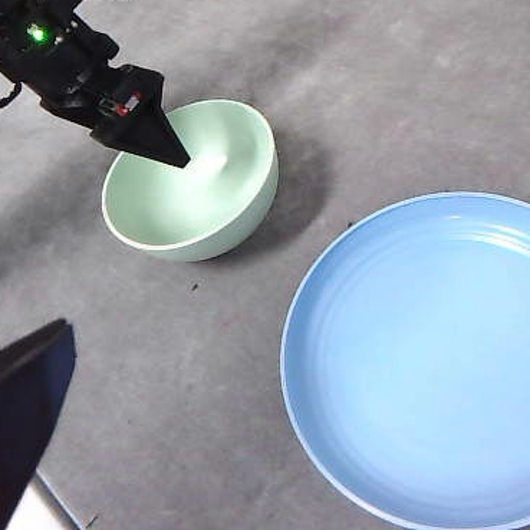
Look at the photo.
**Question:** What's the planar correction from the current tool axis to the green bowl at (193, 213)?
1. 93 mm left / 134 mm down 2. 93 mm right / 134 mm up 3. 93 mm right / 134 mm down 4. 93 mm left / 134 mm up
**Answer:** 1

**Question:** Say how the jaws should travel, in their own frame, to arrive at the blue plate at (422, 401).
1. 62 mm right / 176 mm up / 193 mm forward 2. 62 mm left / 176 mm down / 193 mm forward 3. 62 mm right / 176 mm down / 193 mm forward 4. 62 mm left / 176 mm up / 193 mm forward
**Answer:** 3

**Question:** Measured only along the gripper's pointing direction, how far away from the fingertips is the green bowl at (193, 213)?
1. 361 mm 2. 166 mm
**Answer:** 1

